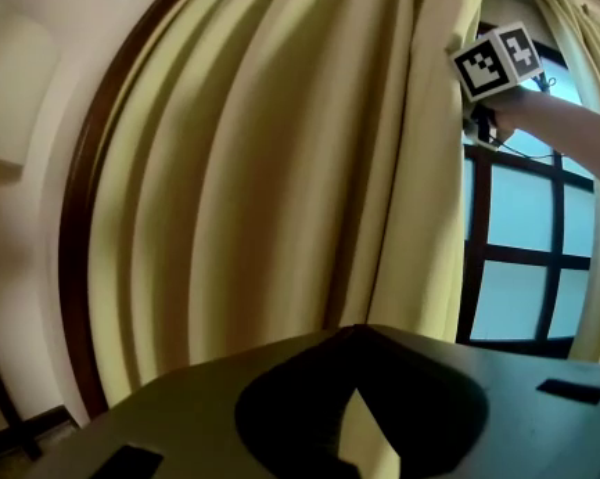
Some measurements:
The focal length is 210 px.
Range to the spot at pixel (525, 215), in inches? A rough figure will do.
I'd estimate 14 inches.

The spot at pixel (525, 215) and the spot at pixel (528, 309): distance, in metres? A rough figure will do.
They're about 0.27 metres apart.

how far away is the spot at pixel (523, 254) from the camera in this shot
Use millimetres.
About 349 millimetres.

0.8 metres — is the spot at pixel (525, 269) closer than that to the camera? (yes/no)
yes

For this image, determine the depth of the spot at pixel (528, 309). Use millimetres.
Close to 342 millimetres.

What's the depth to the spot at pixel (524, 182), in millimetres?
Estimated at 340 millimetres.

